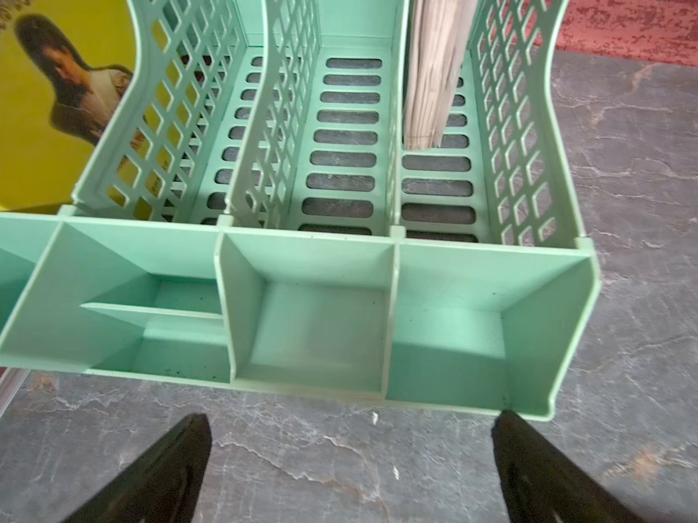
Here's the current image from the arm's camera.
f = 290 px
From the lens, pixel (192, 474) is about 8.7 centimetres away.
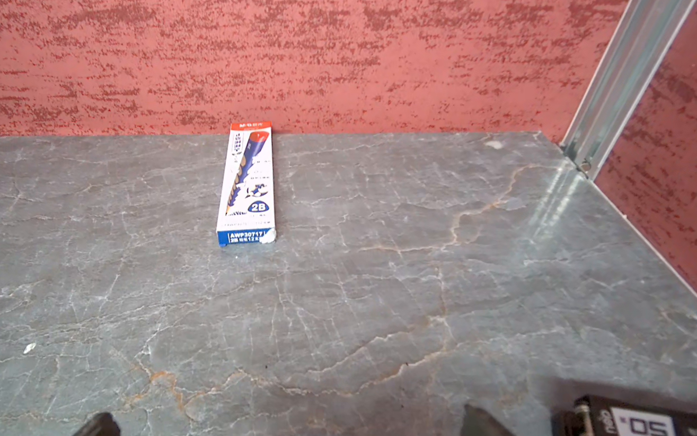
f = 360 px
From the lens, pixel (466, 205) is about 34.9 centimetres away.
